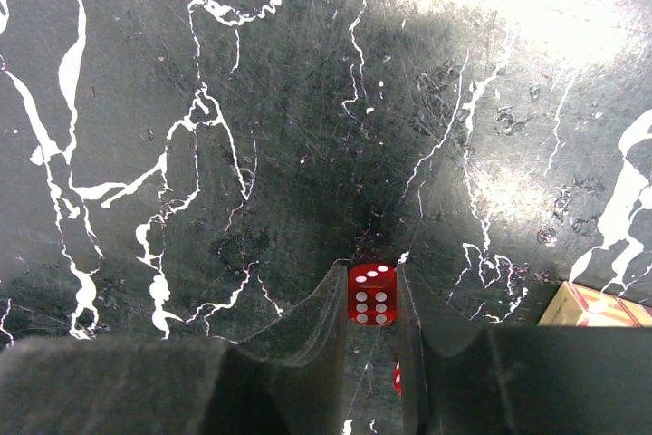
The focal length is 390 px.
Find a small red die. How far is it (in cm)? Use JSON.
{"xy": [372, 292], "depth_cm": 14.7}
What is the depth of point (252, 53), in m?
0.125
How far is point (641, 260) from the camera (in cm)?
14.4
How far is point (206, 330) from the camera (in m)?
0.172
